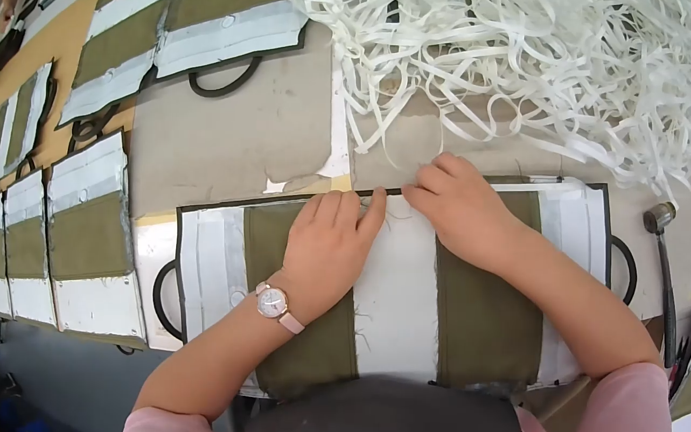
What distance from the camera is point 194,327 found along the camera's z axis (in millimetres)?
366

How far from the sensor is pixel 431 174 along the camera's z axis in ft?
0.99

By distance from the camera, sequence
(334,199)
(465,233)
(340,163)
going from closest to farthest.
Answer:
(465,233) < (334,199) < (340,163)

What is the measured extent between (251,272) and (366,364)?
0.17m

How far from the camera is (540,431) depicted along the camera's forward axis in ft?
0.72

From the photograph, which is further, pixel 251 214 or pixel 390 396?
pixel 251 214

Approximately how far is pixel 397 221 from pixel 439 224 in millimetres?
65

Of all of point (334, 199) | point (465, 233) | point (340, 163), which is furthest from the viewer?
point (340, 163)

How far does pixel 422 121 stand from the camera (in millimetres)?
357

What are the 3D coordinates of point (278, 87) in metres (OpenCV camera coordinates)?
(-0.084, -0.162, 0.389)

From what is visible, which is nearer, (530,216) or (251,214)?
(530,216)

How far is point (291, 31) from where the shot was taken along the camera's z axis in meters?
0.37

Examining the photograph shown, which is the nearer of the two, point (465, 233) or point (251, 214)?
point (465, 233)

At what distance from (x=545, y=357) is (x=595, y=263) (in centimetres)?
12.4

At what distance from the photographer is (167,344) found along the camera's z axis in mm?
392

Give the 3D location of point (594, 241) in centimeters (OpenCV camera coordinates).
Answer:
(28.7, 2.5, 30.2)

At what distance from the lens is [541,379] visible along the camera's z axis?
0.30 meters

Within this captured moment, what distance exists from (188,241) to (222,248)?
0.164 feet

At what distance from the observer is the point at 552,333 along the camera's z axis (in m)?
0.31

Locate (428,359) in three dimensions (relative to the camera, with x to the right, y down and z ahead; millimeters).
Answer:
(90, 155, 329)

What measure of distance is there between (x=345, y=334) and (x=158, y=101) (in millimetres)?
413

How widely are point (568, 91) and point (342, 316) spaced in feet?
1.21

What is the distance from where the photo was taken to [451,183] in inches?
11.26
